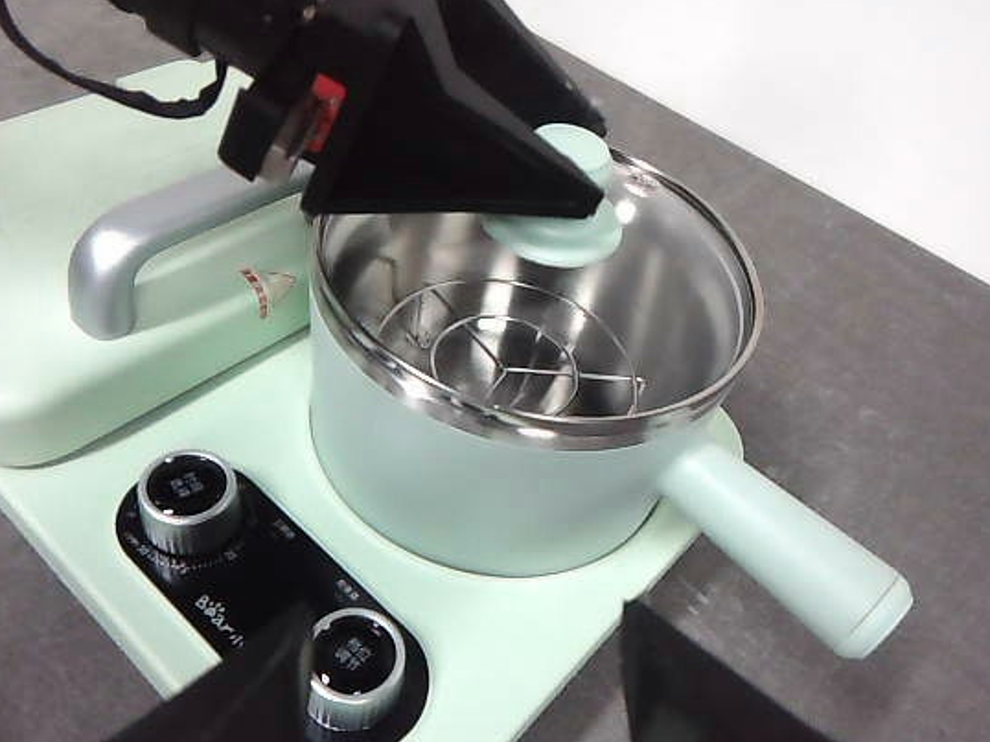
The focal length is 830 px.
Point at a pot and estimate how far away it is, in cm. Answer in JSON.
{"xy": [521, 378], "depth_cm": 34.7}
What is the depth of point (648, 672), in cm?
10.4
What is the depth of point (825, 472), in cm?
44.8
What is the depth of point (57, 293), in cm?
31.6
